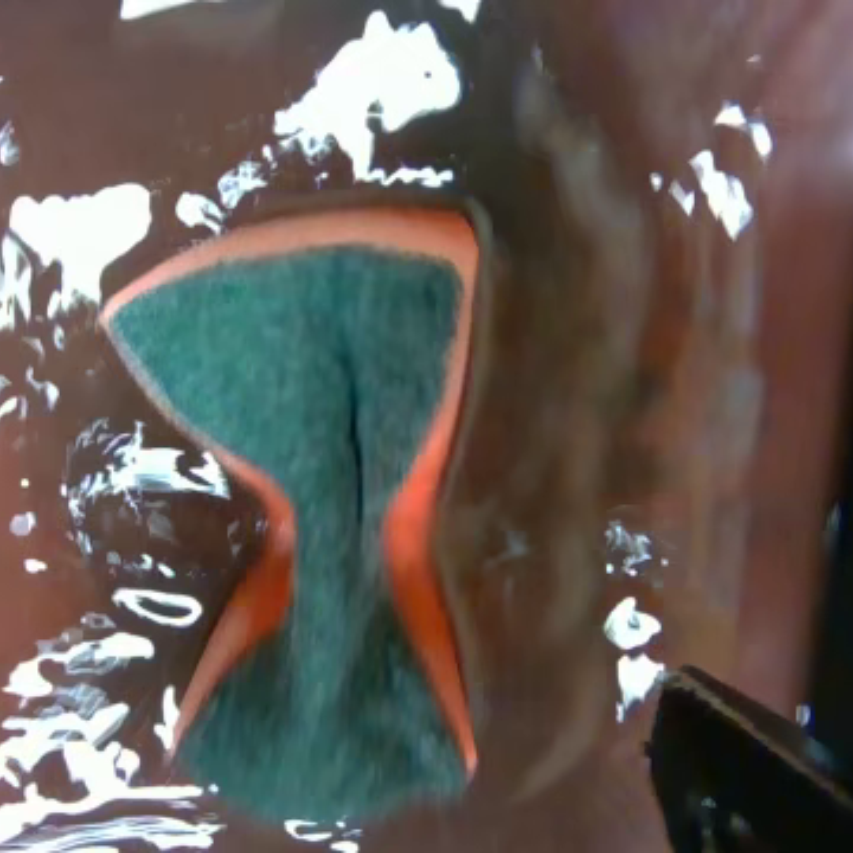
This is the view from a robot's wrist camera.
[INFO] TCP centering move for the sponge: left 3mm / up 41mm
